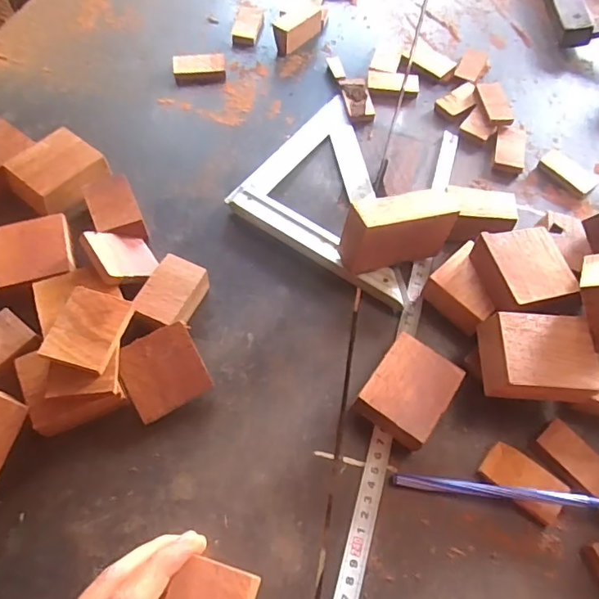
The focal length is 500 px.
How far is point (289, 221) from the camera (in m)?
0.459
